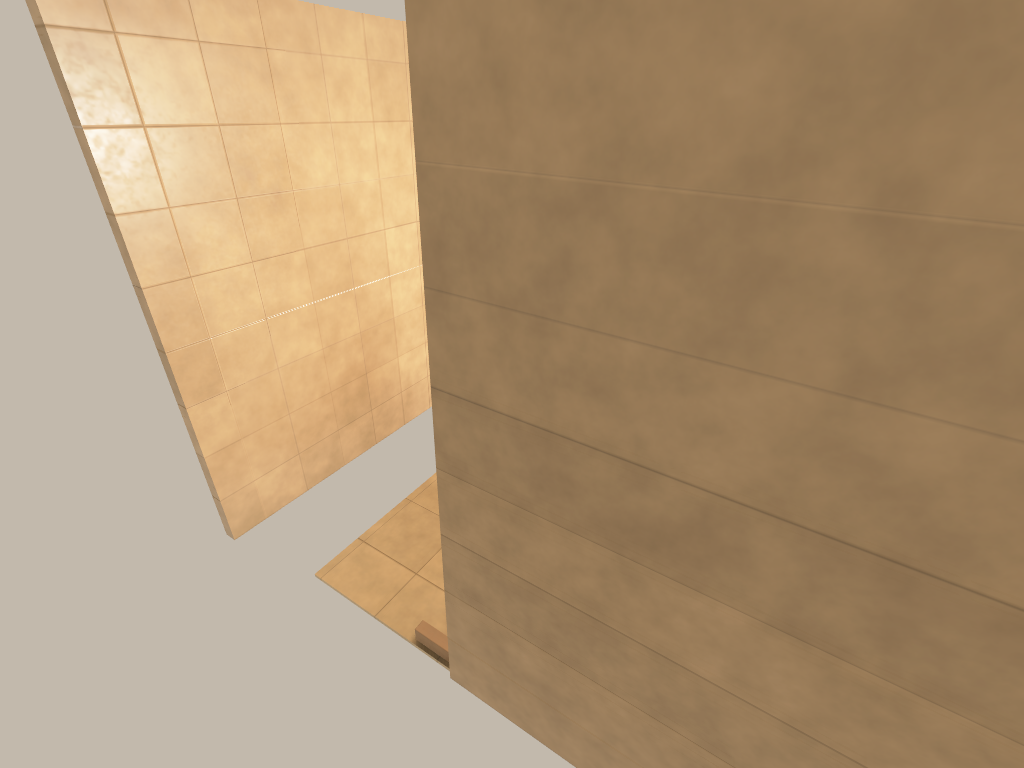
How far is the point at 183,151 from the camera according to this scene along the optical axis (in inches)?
80.07

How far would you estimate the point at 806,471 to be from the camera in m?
0.924

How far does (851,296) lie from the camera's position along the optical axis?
770 mm

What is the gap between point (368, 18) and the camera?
2570 mm

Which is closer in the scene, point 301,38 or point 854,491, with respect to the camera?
point 854,491

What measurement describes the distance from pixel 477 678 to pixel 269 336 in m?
1.969

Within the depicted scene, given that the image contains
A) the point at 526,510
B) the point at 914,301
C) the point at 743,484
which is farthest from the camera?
the point at 526,510

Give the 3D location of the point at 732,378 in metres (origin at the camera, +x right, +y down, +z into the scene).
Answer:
(0.419, -0.010, 0.927)

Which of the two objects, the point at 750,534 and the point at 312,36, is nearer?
the point at 750,534

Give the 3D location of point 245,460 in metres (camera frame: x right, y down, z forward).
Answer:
(-1.482, 0.426, 2.711)

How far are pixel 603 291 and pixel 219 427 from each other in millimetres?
2324

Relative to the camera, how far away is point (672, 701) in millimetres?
1412

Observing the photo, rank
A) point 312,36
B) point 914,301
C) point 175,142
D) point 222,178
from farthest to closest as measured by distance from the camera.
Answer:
point 312,36 > point 222,178 > point 175,142 > point 914,301

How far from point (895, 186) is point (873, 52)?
0.581 ft

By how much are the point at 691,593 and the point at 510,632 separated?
2.578 ft

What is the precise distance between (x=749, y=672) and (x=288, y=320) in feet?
8.449

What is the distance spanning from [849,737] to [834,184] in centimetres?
122.1

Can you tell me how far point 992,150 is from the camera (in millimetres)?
624

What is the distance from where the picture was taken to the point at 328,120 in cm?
254.5

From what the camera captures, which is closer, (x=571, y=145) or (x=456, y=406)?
(x=571, y=145)

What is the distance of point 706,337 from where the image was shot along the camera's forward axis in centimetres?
92.1

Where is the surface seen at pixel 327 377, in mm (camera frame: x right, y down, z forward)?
(-1149, -40, 3036)

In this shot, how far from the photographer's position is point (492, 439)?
136.3cm
